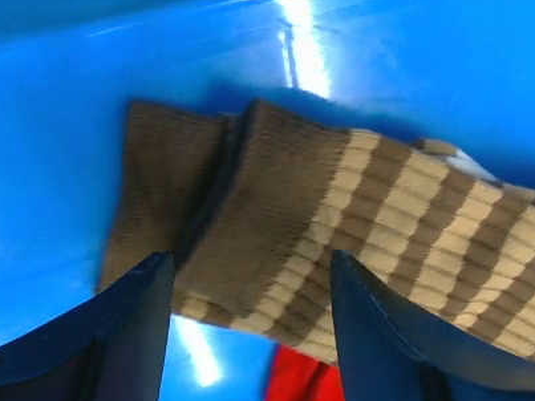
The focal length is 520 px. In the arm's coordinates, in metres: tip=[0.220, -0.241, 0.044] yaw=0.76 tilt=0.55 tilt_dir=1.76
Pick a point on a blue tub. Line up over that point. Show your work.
Blue tub: pixel (15, 117)
Where the gripper would land: (243, 254)
Offset right in the picture ≈ -0.058 m
Offset up in the picture ≈ 0.042 m
Picture right, in the arm's axes = (cos(yaw), sin(yaw)) = (cos(0.76), sin(0.76)) = (0.725, 0.689)
Picture up, in the arm's axes = (-sin(yaw), cos(yaw)) = (-0.689, 0.725)
Move = offset right · picture right + offset up · picture up = -0.058 · (0.725, 0.689) + 0.042 · (-0.689, 0.725) = (-0.071, -0.010) m
Target = tip + move = (0.220, -0.241) + (-0.071, -0.010) = (0.149, -0.251) m
Length of the move = √((-0.071)² + (-0.010)²) = 0.072 m
Lined up already (within 0.02 m)? 0.072 ≥ 0.02, so no
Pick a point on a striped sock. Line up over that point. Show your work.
Striped sock: pixel (385, 238)
Where the gripper would land: (243, 254)
Offset right in the picture ≈ 0.042 m
Offset up in the picture ≈ 0.003 m
Picture right, in the arm's axes = (cos(yaw), sin(yaw)) = (cos(0.76), sin(0.76)) = (0.725, 0.689)
Picture up, in the arm's axes = (-sin(yaw), cos(yaw)) = (-0.689, 0.725)
Move = offset right · picture right + offset up · picture up = 0.042 · (0.725, 0.689) + 0.003 · (-0.689, 0.725) = (0.028, 0.031) m
Target = tip + move = (0.220, -0.241) + (0.028, 0.031) = (0.248, -0.210) m
Length of the move = √(0.028² + 0.031²) = 0.042 m
Lined up already (within 0.02 m)? 0.042 ≥ 0.02, so no
